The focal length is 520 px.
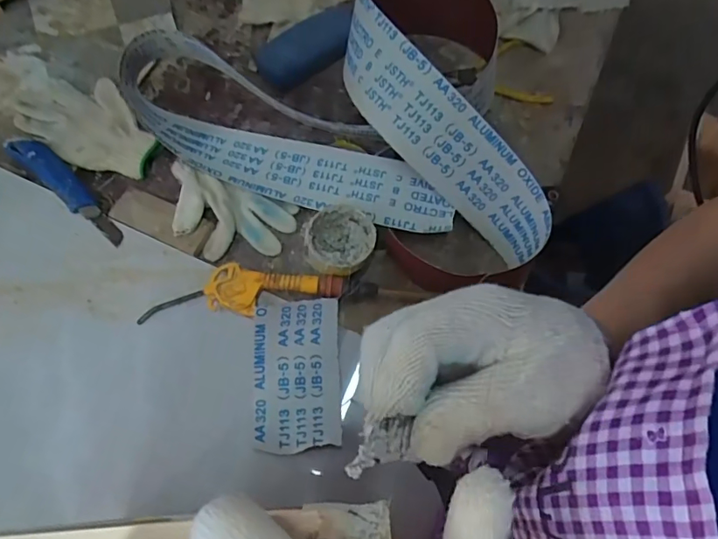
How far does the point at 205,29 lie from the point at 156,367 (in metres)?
0.497

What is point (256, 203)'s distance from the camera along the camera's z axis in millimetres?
641

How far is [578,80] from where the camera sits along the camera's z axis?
0.751m

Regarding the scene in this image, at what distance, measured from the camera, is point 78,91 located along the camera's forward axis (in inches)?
26.80

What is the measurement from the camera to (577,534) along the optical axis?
0.199 metres

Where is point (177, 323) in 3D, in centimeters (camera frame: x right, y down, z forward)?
(-20.4, 6.0, 58.3)

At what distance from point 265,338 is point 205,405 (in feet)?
0.329

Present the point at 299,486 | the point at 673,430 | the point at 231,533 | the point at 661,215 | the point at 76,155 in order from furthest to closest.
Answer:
the point at 661,215 → the point at 76,155 → the point at 299,486 → the point at 673,430 → the point at 231,533

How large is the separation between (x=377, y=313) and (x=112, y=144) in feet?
1.294

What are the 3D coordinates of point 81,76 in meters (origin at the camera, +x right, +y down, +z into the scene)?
(-0.372, -0.259, 0.697)

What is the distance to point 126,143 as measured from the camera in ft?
2.147

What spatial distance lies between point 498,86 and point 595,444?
628 millimetres

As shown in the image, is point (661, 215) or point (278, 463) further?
point (661, 215)

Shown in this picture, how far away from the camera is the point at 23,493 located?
1.665ft

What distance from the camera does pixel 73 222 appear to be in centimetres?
61.7

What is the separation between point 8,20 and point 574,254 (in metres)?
1.202

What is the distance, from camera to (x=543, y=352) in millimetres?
229

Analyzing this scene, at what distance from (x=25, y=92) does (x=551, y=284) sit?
0.920 m

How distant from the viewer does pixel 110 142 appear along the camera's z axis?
2.147 feet

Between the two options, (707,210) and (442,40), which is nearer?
(707,210)

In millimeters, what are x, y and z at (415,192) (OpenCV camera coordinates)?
(70, -96, 641)

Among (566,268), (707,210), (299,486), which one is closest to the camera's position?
(707,210)

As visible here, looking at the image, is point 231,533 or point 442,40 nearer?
point 231,533
